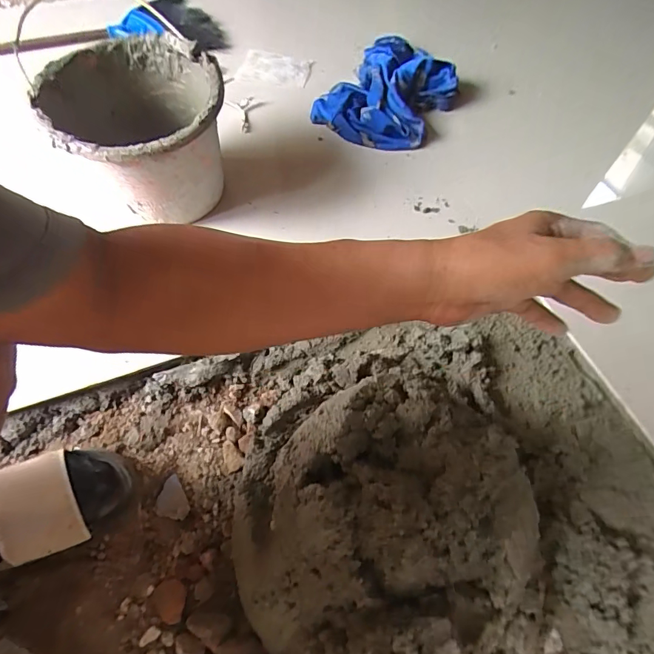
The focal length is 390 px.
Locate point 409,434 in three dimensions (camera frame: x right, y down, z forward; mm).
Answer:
(86, 112, 413)

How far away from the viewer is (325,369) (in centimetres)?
51.7

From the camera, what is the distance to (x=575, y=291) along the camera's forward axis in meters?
0.278

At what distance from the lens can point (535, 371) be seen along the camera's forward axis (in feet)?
1.855

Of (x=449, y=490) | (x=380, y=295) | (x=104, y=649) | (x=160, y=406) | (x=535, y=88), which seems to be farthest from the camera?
(x=535, y=88)

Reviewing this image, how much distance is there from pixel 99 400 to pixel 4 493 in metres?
0.145

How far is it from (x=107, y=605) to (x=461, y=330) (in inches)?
22.08

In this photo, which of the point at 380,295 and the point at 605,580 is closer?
the point at 380,295

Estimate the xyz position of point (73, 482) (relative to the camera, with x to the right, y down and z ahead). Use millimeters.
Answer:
(-296, 182, 461)

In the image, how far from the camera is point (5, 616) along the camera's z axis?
1.427ft

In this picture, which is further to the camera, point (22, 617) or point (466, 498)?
point (22, 617)

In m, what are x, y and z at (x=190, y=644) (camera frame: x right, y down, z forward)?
(-0.145, 0.337, 0.418)

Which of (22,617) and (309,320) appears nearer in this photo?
(309,320)

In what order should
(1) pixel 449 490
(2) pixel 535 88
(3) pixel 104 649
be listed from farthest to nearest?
(2) pixel 535 88
(3) pixel 104 649
(1) pixel 449 490

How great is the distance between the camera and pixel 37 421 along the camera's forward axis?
52.8cm

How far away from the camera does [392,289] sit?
235mm

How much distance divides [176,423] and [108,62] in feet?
1.935

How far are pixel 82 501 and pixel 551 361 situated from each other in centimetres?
63.4

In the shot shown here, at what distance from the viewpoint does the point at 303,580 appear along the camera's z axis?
14.78 inches

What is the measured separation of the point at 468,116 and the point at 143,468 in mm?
920

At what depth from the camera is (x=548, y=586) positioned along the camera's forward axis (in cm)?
45.0

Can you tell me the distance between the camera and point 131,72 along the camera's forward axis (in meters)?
0.650

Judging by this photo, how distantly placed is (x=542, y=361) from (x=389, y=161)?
473 mm
